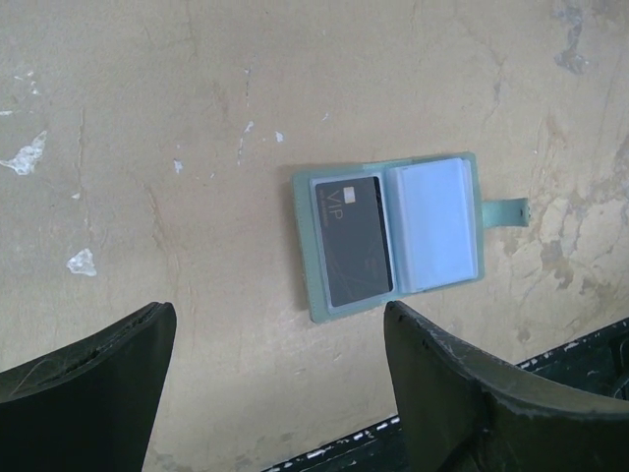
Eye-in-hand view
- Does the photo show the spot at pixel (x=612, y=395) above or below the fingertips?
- Below.
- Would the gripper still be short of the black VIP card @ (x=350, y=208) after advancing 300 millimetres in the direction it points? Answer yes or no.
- no
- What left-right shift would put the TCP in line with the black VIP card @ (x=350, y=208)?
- 4.3 centimetres right.
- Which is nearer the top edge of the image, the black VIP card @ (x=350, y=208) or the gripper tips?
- The black VIP card @ (x=350, y=208).
